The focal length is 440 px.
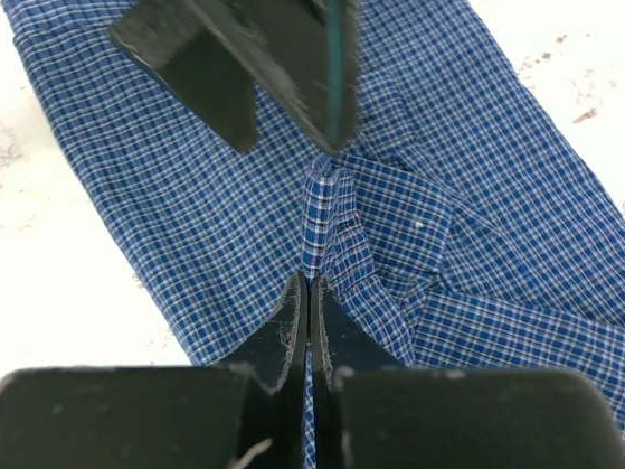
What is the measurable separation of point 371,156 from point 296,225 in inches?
2.34

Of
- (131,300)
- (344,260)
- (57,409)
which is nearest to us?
(57,409)

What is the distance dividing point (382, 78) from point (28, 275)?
0.24m

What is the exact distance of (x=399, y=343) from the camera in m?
0.22

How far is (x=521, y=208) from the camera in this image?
0.25 meters

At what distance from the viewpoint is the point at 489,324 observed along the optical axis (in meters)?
0.23

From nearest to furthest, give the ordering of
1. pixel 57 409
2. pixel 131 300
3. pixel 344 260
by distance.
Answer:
pixel 57 409 < pixel 344 260 < pixel 131 300

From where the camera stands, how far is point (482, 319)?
23.1cm

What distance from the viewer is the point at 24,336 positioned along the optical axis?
0.24m

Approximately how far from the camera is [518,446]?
30mm

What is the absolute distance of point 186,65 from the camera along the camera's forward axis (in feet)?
0.64

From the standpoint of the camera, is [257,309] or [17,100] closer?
[257,309]

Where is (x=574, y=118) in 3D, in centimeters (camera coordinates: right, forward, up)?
(17.0, 27.8, 7.5)

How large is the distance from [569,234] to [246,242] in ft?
0.60

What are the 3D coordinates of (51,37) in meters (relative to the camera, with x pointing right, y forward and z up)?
(-0.154, 0.256, 0.117)

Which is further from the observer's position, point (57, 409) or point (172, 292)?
point (172, 292)

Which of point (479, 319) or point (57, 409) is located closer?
point (57, 409)

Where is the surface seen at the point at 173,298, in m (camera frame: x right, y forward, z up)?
(-0.073, 0.231, -0.034)

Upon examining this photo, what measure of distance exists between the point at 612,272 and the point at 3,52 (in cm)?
39.1

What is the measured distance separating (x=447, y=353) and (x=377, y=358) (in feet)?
0.55

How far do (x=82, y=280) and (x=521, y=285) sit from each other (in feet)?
0.81

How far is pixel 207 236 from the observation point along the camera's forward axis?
0.25m

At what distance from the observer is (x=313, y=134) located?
130mm
